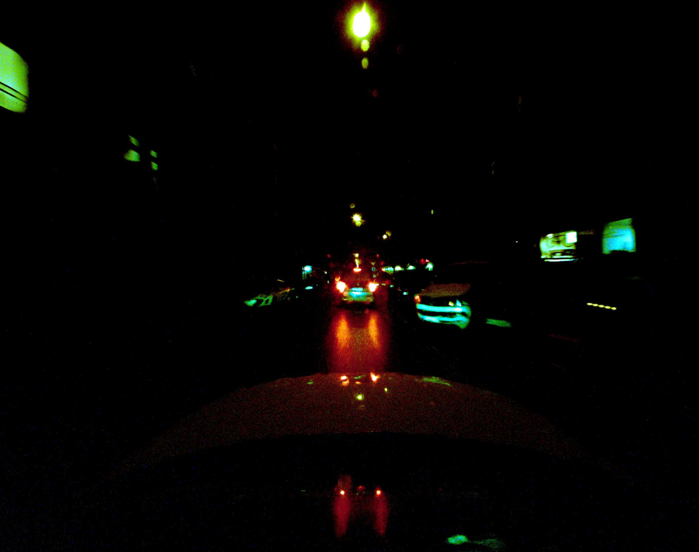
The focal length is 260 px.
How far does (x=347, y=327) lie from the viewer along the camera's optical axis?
26.1 feet

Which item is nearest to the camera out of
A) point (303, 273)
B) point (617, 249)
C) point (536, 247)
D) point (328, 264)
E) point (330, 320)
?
point (330, 320)

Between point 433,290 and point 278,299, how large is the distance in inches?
331

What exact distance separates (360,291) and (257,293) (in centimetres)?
489

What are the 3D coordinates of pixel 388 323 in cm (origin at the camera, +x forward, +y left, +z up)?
(833, -109, -156)

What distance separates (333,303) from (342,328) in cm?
710

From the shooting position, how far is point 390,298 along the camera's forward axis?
58.2 feet

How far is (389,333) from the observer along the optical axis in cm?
685

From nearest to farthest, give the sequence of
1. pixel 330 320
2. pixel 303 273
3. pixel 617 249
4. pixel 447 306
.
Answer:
1. pixel 447 306
2. pixel 330 320
3. pixel 617 249
4. pixel 303 273

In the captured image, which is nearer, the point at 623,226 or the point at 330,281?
the point at 623,226

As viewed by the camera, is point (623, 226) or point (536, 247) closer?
point (623, 226)

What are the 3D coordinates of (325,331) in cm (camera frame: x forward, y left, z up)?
(749, 82, -162)

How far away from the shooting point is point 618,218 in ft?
39.3

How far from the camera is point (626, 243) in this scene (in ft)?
41.8

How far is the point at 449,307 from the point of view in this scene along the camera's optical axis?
261 inches

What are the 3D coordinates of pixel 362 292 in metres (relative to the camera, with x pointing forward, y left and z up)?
(13.09, -0.41, -0.91)

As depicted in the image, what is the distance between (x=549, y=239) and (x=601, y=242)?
4139 millimetres

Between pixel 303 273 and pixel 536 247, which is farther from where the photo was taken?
pixel 303 273

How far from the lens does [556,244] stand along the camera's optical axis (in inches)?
663

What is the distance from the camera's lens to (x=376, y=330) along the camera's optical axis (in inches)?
288

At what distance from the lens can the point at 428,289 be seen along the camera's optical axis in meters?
7.52

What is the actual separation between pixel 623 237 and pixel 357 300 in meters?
13.3

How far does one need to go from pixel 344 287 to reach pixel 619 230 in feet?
45.1
